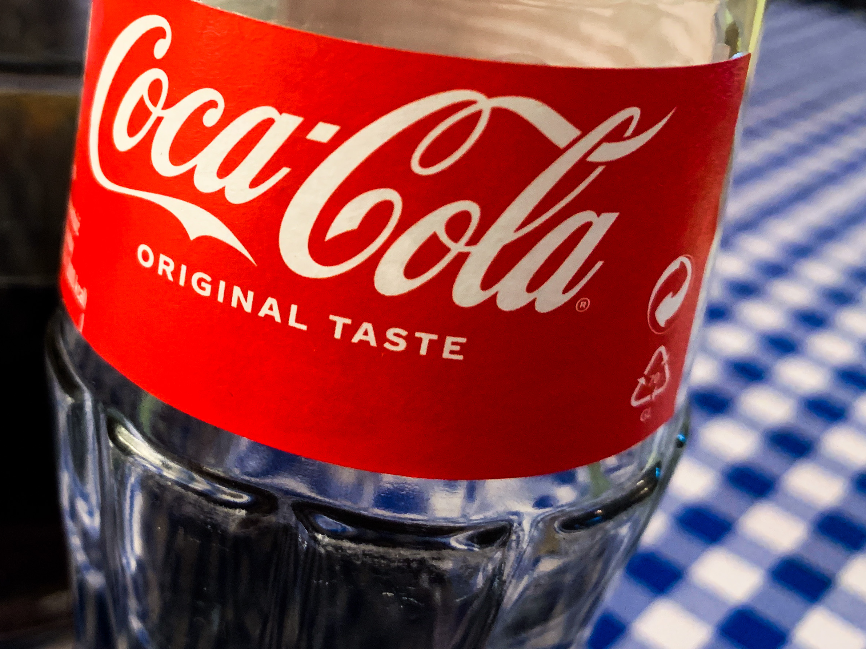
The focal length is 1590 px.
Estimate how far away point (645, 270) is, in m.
0.158
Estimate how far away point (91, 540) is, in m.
0.200
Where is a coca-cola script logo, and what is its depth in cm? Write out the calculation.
Pixel: (346, 158)
Endpoints: (88, 122), (686, 287)
Size in the image = sqrt((686 - 88)**2 + (287 - 122)**2) = 620 px
Real size ~ 6.0 cm
Depth = focal length * real size / size in the image = 1590 * 6.0 / 620 = 15.4 cm
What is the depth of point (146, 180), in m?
0.163
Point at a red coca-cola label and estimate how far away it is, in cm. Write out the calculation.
Pixel: (391, 238)
Endpoints: (71, 186), (700, 290)
Size in the image = sqrt((700 - 71)**2 + (290 - 186)**2) = 638 px
Real size ~ 6.3 cm
Depth = focal length * real size / size in the image = 1590 * 6.3 / 638 = 15.7 cm
